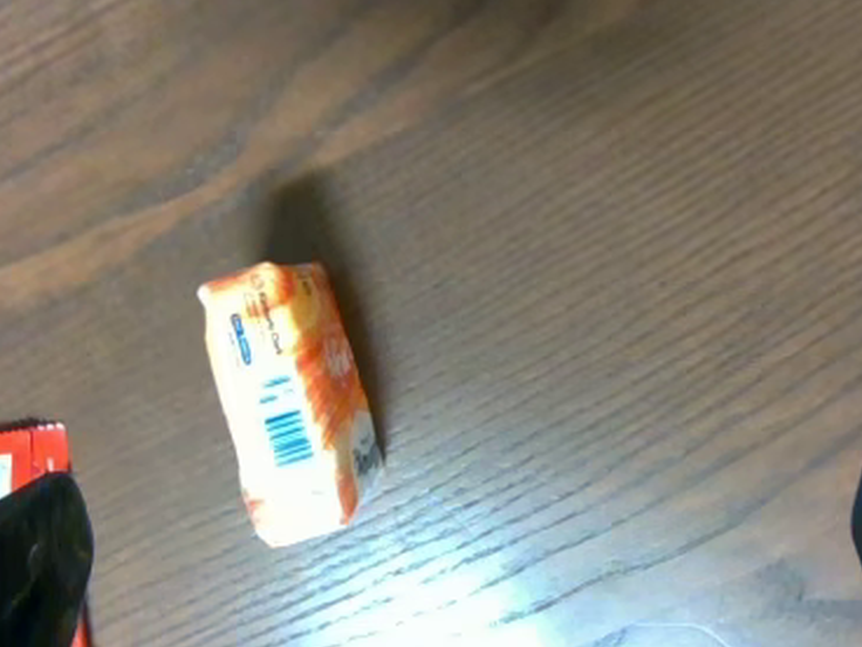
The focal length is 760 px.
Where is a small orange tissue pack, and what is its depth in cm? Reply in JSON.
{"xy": [291, 394], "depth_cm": 20.5}
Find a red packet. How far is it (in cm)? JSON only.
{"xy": [22, 453], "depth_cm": 26.6}
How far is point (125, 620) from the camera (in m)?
0.262
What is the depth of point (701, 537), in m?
0.246
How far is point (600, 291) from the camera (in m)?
0.251
